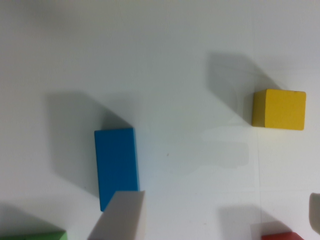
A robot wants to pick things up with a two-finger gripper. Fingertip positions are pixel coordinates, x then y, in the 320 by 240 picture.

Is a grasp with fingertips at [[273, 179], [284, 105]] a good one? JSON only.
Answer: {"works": false, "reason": "finger_hits_object"}

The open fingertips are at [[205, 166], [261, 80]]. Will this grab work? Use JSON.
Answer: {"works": false, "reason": "slips"}

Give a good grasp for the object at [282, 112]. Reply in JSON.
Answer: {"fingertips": [[240, 109], [307, 112]]}

